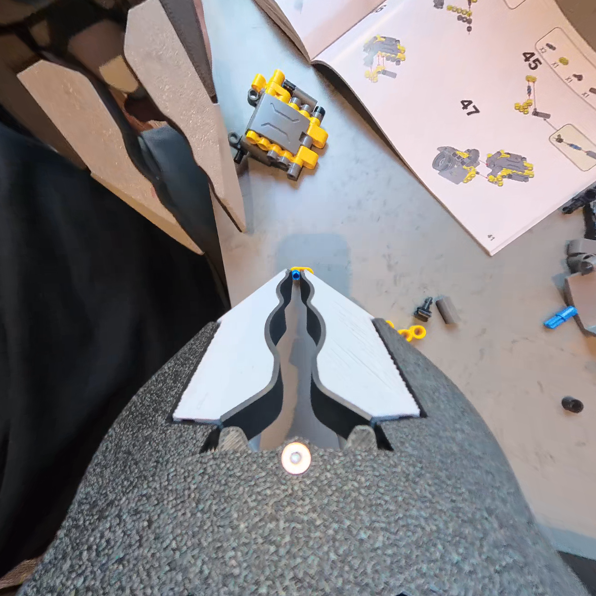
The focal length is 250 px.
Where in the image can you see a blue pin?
(295, 275)

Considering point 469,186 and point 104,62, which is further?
point 469,186

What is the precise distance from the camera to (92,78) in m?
0.11

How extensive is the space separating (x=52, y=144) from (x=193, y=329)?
0.15 m

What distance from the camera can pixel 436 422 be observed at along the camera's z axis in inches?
2.45

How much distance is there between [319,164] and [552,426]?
0.687 feet

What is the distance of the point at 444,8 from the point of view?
0.16m

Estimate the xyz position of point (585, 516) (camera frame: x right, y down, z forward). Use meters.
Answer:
(0.152, 0.116, 0.132)

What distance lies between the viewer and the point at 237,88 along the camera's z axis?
0.617ft

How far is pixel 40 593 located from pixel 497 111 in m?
0.26

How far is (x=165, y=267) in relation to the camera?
21.1 centimetres

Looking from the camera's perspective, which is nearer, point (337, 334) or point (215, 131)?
point (337, 334)

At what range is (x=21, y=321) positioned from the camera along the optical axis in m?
0.13

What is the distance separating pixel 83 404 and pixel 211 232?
0.14 metres

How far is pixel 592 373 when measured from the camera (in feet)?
0.45

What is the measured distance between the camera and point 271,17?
0.623ft

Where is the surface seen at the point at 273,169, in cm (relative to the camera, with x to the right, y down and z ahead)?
(-1.8, -9.1, 17.8)

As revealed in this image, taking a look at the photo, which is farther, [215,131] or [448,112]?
[448,112]
